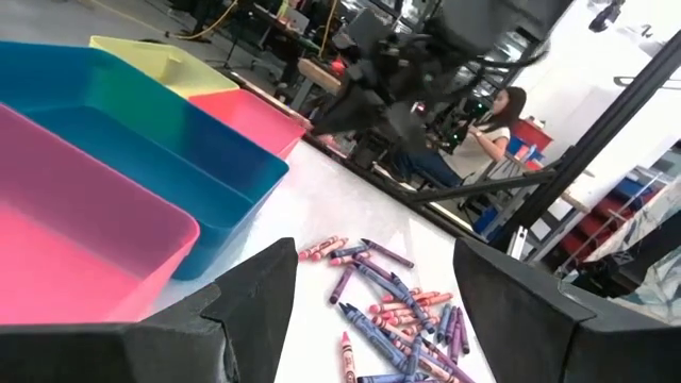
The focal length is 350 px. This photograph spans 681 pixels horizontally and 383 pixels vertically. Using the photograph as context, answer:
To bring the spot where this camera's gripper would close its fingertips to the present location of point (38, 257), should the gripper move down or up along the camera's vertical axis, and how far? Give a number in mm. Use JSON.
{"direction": "down", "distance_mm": 23}

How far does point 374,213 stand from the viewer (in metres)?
0.650

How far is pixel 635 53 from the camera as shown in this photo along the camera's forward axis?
14.392ft

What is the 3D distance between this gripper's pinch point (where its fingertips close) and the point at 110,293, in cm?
21.9

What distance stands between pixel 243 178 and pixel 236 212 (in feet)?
0.165

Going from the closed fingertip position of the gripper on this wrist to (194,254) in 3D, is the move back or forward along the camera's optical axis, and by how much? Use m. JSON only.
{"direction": "forward", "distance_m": 0.162}

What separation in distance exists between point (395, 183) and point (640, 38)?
5.407m

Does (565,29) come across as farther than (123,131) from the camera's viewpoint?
Yes

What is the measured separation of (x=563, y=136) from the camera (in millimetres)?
4828

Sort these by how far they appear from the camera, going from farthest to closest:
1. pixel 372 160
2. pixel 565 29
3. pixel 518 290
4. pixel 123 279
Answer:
1. pixel 565 29
2. pixel 372 160
3. pixel 123 279
4. pixel 518 290

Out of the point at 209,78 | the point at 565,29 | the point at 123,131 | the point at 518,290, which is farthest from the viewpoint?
the point at 565,29

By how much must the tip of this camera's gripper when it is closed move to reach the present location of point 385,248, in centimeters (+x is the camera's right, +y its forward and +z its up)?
(5.8, 44.4, -6.5)

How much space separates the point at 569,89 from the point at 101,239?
5740mm

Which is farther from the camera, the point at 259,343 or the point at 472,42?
the point at 472,42

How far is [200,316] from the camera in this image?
2.38 inches

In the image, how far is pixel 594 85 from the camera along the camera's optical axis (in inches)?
180.87

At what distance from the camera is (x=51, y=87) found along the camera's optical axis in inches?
14.11

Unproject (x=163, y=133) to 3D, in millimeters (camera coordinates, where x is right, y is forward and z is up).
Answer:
(-223, 427, 77)

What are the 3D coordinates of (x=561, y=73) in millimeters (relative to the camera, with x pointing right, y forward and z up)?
(3008, 4704, 1679)

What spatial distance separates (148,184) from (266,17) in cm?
447.9

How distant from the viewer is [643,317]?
6.0 cm

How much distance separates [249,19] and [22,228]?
15.470 ft

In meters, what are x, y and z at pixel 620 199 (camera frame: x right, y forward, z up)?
(3.855, 4.730, -0.051)

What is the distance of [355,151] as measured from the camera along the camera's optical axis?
2.542 ft

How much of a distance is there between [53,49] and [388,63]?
0.336 m

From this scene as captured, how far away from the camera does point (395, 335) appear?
37.4 centimetres

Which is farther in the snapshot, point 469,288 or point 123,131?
point 123,131
